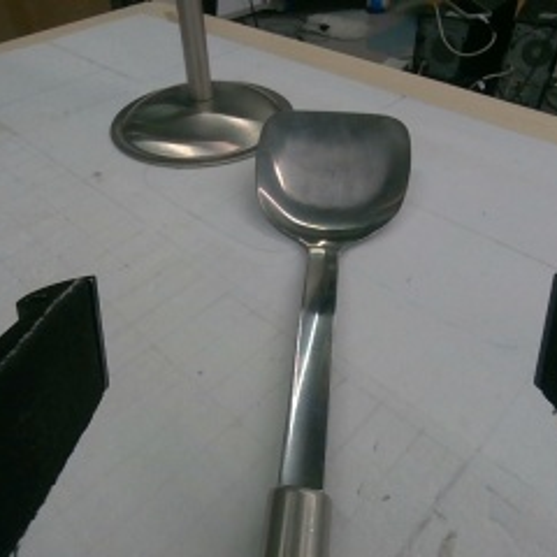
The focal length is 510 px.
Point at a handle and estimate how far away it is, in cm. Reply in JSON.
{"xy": [298, 518], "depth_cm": 16.4}
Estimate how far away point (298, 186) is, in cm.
29.5
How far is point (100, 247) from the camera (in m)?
0.30
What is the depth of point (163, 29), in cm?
58.3
